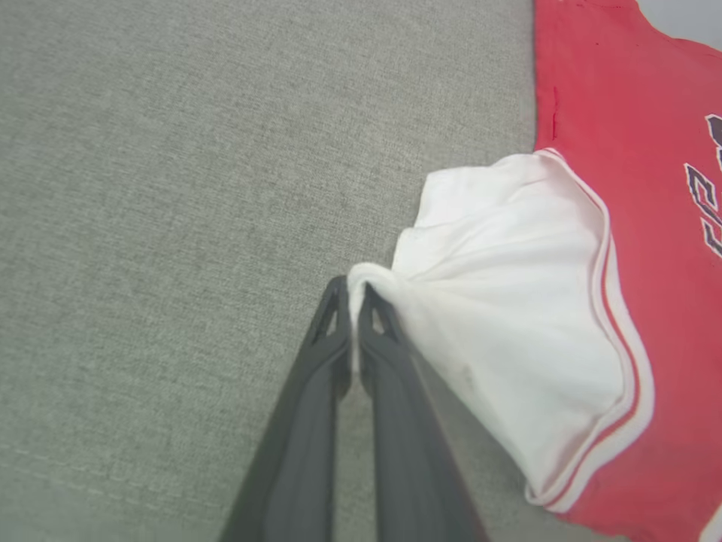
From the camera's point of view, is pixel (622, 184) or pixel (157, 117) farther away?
pixel (622, 184)
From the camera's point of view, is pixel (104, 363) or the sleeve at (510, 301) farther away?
sleeve at (510, 301)
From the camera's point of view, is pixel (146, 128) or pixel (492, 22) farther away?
pixel (492, 22)
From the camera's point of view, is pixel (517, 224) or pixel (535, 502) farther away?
pixel (517, 224)
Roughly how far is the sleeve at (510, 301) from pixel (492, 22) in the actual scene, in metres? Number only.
0.218
